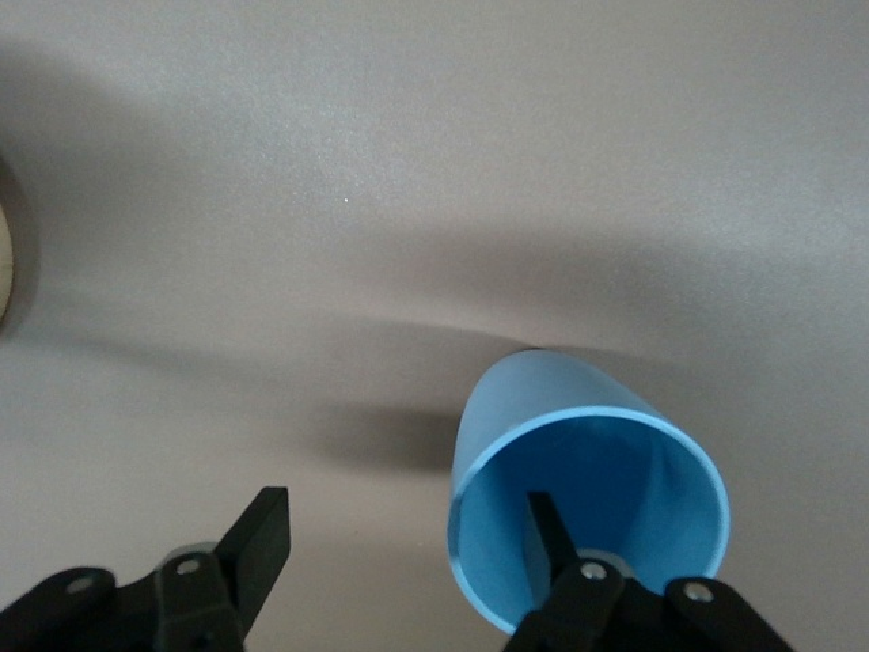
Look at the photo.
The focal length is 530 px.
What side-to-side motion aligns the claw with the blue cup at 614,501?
0.080 meters right, roughly.
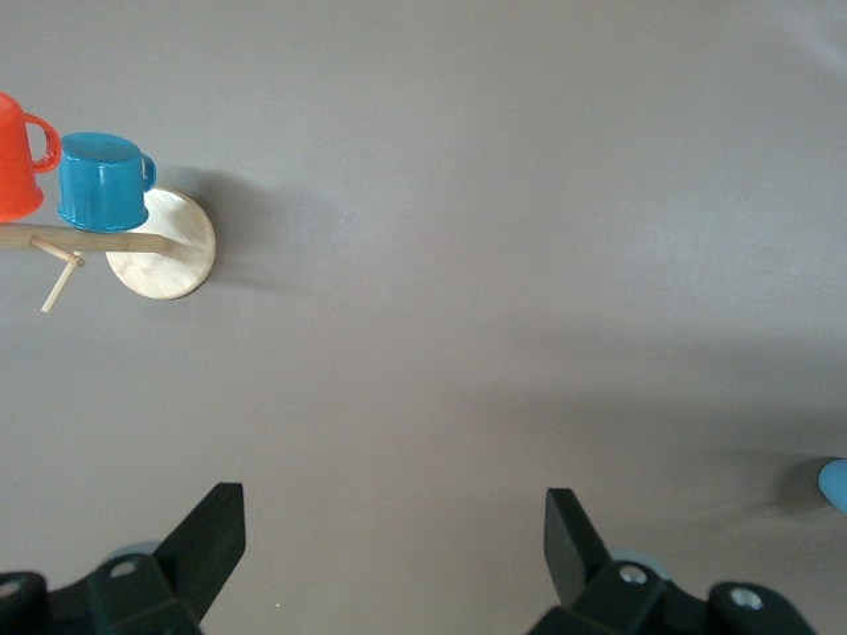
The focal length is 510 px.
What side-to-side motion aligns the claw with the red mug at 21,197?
0.273 meters left, roughly.
